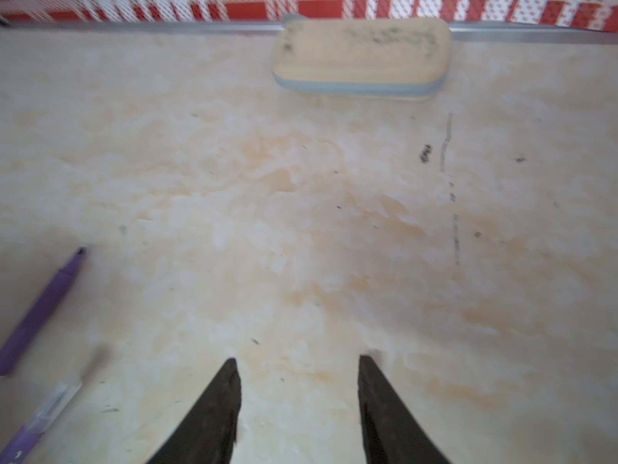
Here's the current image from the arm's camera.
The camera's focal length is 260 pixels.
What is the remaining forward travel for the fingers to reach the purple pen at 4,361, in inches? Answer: 3.6in
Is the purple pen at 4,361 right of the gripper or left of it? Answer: left
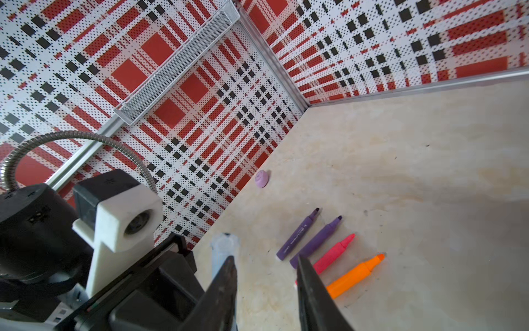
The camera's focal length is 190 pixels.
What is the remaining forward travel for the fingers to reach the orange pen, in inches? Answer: 3.9in
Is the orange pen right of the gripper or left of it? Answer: right
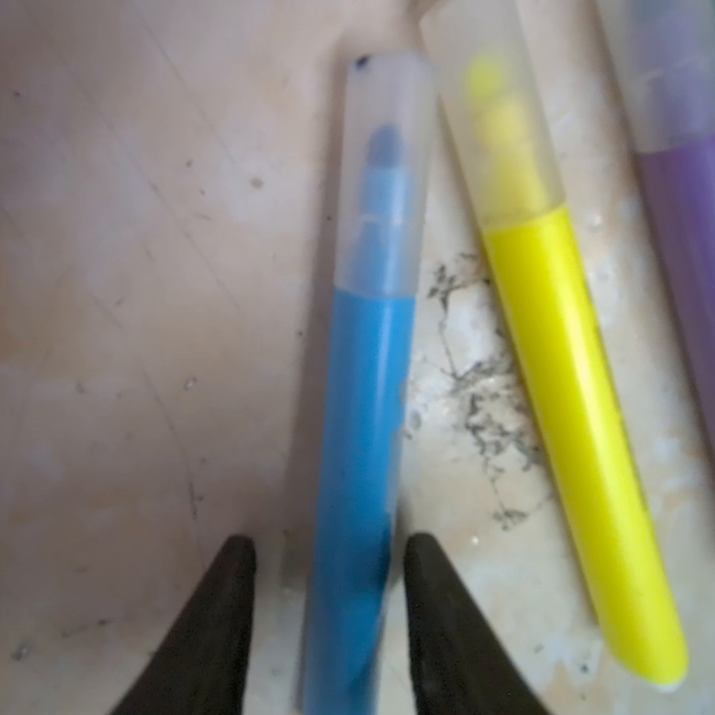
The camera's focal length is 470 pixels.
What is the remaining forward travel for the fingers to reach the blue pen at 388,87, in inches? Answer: 0.8in
